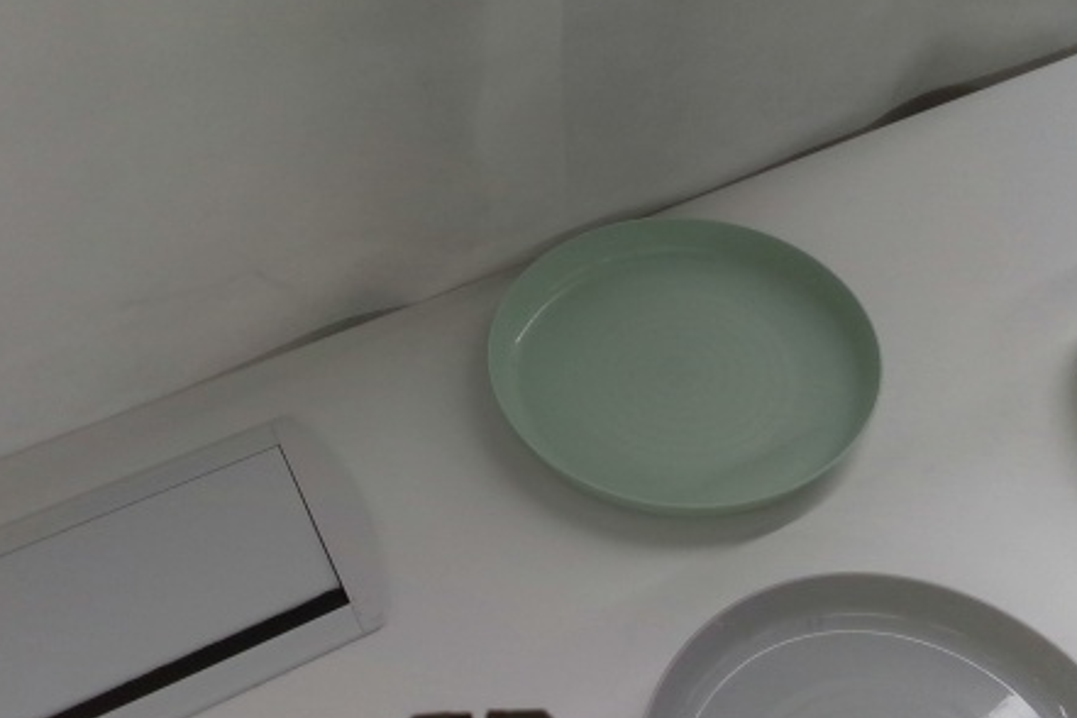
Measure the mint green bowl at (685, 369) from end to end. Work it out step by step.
Actual span: about 19.0 cm
Edge pixels: (488, 356), (881, 378)
Apparent span = sqrt((881 - 488)^2 + (378 - 356)^2) = 394 px
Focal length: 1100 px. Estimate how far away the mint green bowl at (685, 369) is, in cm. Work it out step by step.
Depth = focal length * actual span / apparent span = 1100 * 19.0 / 394 = 53.0 cm
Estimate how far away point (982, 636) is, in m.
0.44
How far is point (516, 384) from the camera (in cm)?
55.3
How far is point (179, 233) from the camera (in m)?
0.47
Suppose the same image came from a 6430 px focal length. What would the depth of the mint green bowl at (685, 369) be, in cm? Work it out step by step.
Depth = focal length * actual span / apparent span = 6430 * 19.0 / 394 = 310.1 cm
